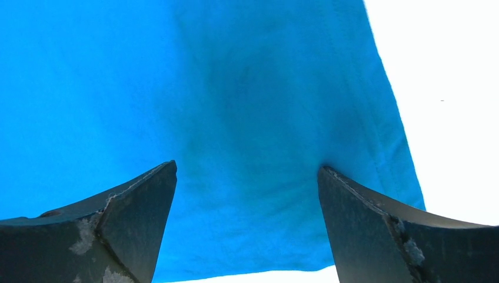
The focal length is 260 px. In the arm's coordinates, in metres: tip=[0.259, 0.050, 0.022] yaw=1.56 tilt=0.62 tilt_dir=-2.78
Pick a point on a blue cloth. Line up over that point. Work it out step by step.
Blue cloth: pixel (248, 147)
Going straight down, the gripper lands at: (252, 162)
Offset right in the picture ≈ -0.002 m
Offset up in the picture ≈ 0.009 m
Picture right, in the arm's axes = (cos(yaw), sin(yaw)) = (cos(1.56), sin(1.56)) = (0.011, 1.000)
Picture up, in the arm's axes = (-sin(yaw), cos(yaw)) = (-1.000, 0.011)
Move = offset right × picture right + offset up × picture up = -0.002 × (0.011, 1.000) + 0.009 × (-1.000, 0.011) = (-0.009, -0.002) m
New position = tip + move = (0.259, 0.050) + (-0.009, -0.002) = (0.250, 0.048) m
Length of the move = √((-0.009)² + (-0.002)²) = 0.009 m
Lined up already (within 0.02 m)? 0.009 < 0.02, so yes
